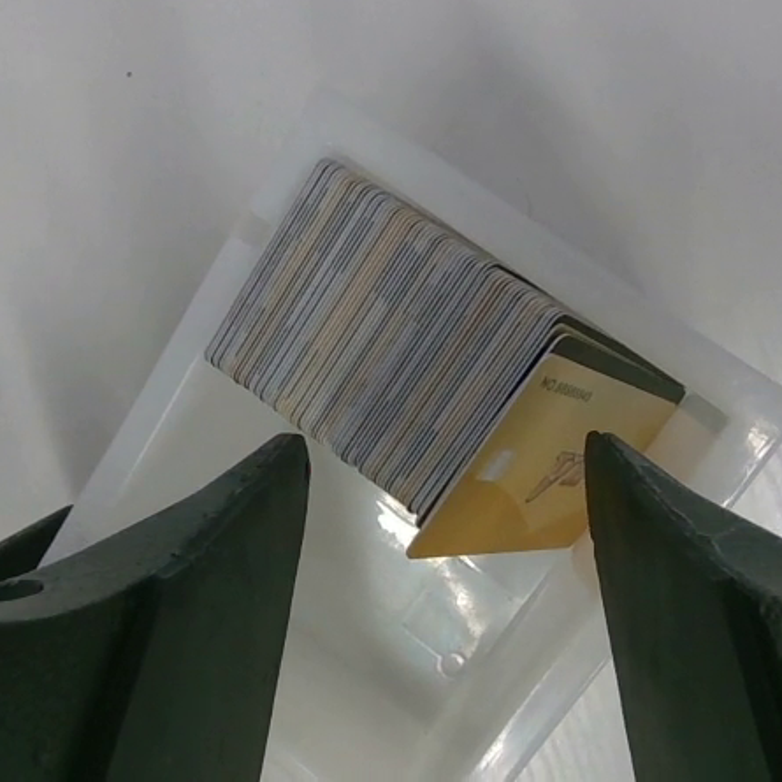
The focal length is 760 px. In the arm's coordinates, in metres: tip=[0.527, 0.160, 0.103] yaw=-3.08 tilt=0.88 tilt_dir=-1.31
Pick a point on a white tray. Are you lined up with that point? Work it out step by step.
White tray: pixel (445, 654)
Where the gripper would land, going straight down: (453, 441)
Offset right in the image ~ -0.022 m
Offset up in the image ~ -0.081 m
Image right, in the arm's axes = (cos(yaw), sin(yaw)) = (cos(-3.08), sin(-3.08)) = (-0.998, -0.062)
Image up, in the arm's axes = (-sin(yaw), cos(yaw)) = (0.062, -0.998)
Move = offset right * image right + offset up * image up = -0.022 * (-0.998, -0.062) + (-0.081) * (0.062, -0.998) = (0.017, 0.082) m
Goal = tip + move = (0.527, 0.160) + (0.017, 0.082) = (0.544, 0.242) m
Length of the move = sqrt(0.017**2 + 0.082**2) = 0.084 m
Lined up (within 0.02 m)? 0.084 >= 0.02, so no
